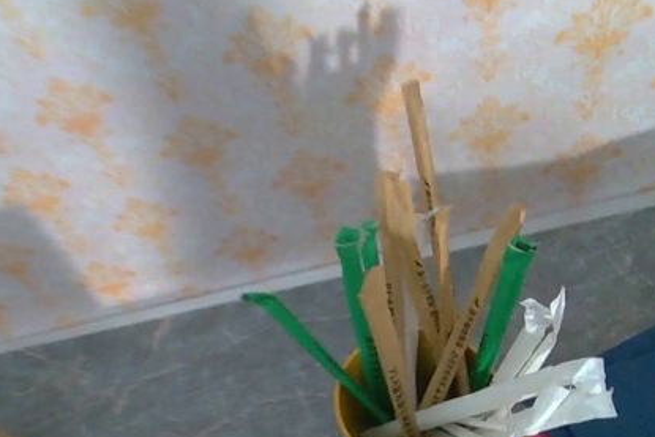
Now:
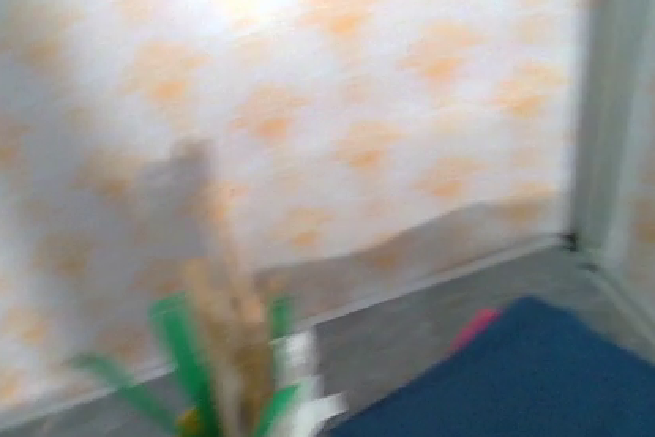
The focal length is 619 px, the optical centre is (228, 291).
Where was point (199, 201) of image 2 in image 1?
[373, 86]
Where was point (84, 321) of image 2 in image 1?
[212, 219]
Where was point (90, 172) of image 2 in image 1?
[246, 42]
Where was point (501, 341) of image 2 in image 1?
out of view
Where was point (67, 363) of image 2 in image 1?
[188, 265]
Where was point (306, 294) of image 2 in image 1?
[476, 207]
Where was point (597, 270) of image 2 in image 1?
out of view
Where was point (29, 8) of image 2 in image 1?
out of view
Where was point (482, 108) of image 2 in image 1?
out of view
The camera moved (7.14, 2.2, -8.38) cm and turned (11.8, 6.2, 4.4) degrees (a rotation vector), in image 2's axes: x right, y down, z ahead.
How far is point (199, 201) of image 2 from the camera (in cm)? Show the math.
Same point in image 1: (373, 86)
Lens distortion: small
Without the rotation = (373, 86) rotated by (-11.8, -6.2, -4.4) degrees = (288, 215)
Shift in x = 288 − 199 = 89 px
Pixels from centre = 288 − 228 = 60 px
Depth = (focal length × move right − pixels from centre × move ahead) ÷ shift = (619 × 7.14 − 60 × (-8.38)) ÷ 89 = (4419.66 − (-502.8)) ÷ 89 = 4922.46 ÷ 89 = 55.3 cm
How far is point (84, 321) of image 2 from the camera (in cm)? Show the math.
Same point in image 1: (212, 219)
Lens distortion: small
Without the rotation = (212, 219) rotated by (-11.8, -6.2, -4.4) degrees = (144, 351)
Shift in x = 144 − 84 = 60 px
Pixels from centre = 144 − 228 = -84 px
Depth = (focal length × move right − pixels from centre × move ahead) ÷ shift = (619 × 7.14 − (-84) × (-8.38)) ÷ 60 = (4419.66 − 703.92) ÷ 60 = 3715.74 ÷ 60 = 61.9 cm
